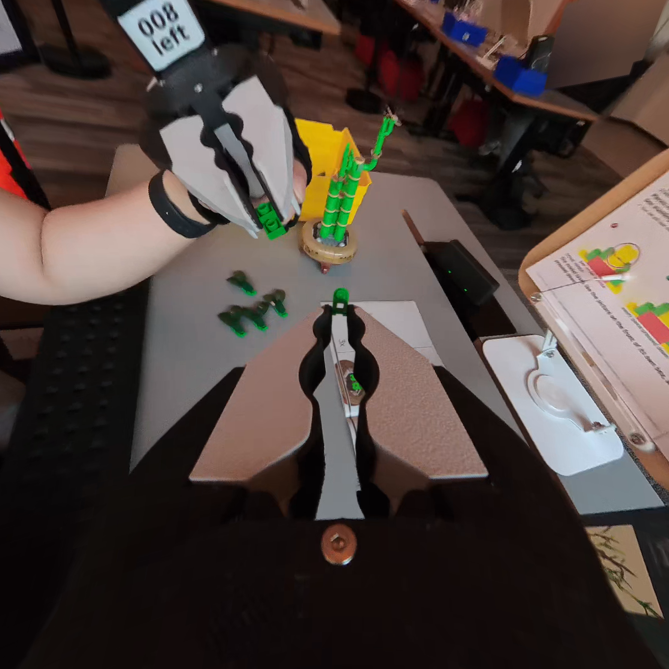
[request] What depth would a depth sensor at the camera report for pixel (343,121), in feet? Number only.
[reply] 8.8
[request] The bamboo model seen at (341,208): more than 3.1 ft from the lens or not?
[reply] no
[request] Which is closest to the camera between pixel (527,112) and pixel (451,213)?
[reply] pixel (451,213)
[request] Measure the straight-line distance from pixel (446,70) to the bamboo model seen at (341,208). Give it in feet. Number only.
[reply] 10.5
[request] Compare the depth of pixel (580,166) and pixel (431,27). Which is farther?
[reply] pixel (580,166)
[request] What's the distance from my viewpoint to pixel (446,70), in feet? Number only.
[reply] 8.7
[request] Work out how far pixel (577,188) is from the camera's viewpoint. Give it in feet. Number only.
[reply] 10.2
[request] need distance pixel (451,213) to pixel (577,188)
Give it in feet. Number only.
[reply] 11.5
